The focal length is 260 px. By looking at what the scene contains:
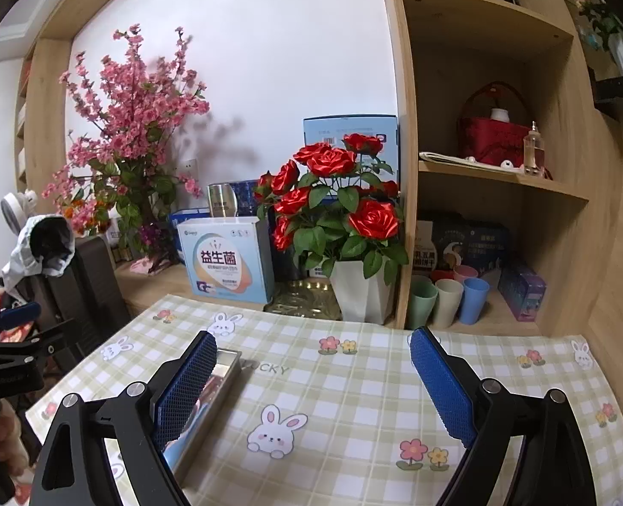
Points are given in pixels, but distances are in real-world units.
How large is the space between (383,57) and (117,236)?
136.1 centimetres

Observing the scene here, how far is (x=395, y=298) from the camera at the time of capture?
0.59 metres

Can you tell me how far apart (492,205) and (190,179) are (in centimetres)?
102.8

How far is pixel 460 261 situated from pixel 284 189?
1.651ft

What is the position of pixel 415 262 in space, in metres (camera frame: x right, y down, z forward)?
(0.284, 0.024, 0.680)

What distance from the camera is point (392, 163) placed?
0.68 m

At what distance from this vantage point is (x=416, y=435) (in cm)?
29.6

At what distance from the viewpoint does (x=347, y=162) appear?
1.268ft

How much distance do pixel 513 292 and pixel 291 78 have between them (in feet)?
3.12

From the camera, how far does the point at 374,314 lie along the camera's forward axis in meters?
0.57

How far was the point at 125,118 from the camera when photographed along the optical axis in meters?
0.62

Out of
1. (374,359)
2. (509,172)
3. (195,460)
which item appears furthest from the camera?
(374,359)

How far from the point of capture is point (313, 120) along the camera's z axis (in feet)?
2.30

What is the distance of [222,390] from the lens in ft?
1.21

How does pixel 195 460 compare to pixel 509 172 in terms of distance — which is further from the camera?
pixel 509 172

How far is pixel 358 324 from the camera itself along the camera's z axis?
0.56 meters

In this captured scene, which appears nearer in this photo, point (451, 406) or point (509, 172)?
point (451, 406)

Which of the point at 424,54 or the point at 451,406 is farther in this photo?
the point at 424,54

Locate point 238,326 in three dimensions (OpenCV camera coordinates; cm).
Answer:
(-17.2, 17.0, 58.8)

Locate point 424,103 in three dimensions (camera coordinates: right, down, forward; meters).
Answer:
(0.321, -0.431, 0.621)

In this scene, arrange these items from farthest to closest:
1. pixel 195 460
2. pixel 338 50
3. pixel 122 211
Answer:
pixel 122 211 → pixel 338 50 → pixel 195 460

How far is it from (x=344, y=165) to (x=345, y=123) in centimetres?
37.8

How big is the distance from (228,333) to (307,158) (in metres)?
0.41
